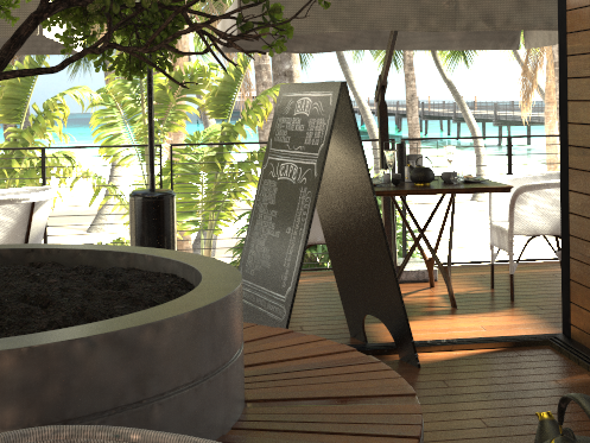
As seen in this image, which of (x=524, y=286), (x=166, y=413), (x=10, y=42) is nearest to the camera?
(x=166, y=413)

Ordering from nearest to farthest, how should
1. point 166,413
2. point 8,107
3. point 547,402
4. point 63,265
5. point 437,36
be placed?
point 166,413 → point 63,265 → point 547,402 → point 437,36 → point 8,107

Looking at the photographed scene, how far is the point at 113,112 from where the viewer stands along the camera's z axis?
14276 mm

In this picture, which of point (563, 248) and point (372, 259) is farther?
point (563, 248)

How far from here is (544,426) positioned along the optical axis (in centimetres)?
148

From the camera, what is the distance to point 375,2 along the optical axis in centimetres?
555

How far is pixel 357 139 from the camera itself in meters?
4.94

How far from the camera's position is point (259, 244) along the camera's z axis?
538 centimetres

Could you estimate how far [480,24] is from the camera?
5.63m

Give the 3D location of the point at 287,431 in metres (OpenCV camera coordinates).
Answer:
(-0.02, 0.50, 2.59)

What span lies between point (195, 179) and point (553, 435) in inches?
485

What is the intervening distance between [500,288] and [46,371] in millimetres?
5406

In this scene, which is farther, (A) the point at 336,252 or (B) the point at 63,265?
(A) the point at 336,252

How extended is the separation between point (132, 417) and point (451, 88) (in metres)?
35.9

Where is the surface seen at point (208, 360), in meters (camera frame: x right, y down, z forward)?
(-0.20, 0.32, 2.47)

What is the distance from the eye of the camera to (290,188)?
516cm

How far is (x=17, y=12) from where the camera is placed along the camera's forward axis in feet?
17.6

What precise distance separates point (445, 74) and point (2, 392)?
36728 mm

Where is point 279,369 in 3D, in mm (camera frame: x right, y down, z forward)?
(-43, 429, 3132)

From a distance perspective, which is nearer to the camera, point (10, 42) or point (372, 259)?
point (10, 42)

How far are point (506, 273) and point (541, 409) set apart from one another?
3336 mm

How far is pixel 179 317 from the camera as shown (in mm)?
2358

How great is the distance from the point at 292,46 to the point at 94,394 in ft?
19.6
